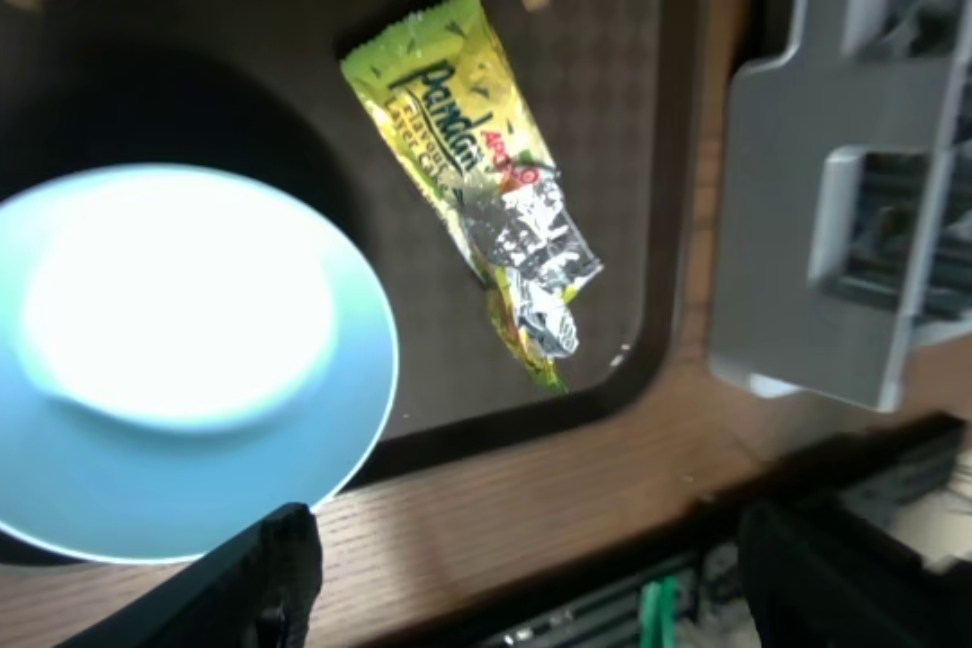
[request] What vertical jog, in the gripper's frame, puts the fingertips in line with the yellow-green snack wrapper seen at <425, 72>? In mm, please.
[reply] Move 62 mm up.
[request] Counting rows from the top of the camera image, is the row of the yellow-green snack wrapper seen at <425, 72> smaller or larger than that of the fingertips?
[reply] The row number is smaller for the yellow-green snack wrapper seen at <425, 72>.
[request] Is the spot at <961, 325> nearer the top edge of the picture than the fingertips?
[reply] Yes.
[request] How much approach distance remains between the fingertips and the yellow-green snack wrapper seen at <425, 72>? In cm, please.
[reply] I'd say 15.1 cm.
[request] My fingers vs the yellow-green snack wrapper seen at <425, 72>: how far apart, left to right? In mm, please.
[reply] I'd say 34 mm to the left.
